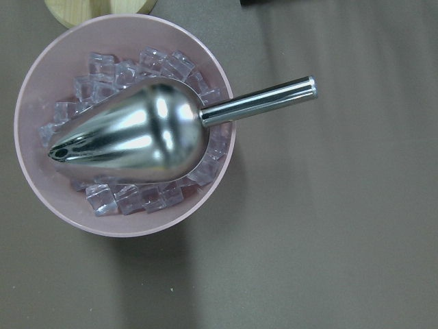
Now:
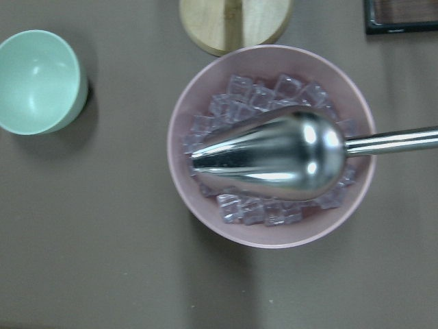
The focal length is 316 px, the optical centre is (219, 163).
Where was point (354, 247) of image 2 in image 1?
[251, 220]
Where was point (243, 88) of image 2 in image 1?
[104, 66]
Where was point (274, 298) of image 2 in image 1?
[177, 285]
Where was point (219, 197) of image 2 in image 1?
[88, 189]
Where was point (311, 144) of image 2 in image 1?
[164, 118]
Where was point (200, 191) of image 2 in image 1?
[70, 186]
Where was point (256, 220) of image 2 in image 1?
[135, 208]
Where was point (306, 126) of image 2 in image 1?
[158, 100]
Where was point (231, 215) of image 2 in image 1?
[104, 207]
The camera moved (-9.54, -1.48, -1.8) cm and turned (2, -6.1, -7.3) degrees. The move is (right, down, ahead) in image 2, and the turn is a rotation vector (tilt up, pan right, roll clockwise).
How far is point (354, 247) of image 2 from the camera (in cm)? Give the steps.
Same point in image 1: (251, 220)
Lens distortion: small
Without the rotation = (251, 220) rotated by (-2, 6.1, 7.3) degrees = (277, 238)
Parallax in x = 277 - 354 = -77 px
Pixels from centre = 277 - 219 = 58 px
Depth = (focal length × move right - pixels from centre × move ahead) / parallax = (316 × (-9.54) - 58 × (-1.8)) / (-77) = (-3014.64 - (-104.4)) / (-77) = -2910.24 / (-77) = 37.8 cm
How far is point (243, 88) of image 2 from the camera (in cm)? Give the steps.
Same point in image 1: (104, 66)
Lens distortion: small
Without the rotation = (104, 66) rotated by (-2, 6.1, 7.3) degrees = (154, 69)
Parallax in x = 154 - 243 = -89 px
Pixels from centre = 154 - 219 = -65 px
Depth = (focal length × move right - pixels from centre × move ahead) / parallax = (316 × (-9.54) - (-65) × (-1.8)) / (-89) = (-3014.64 - 117) / (-89) = -3131.64 / (-89) = 35.2 cm
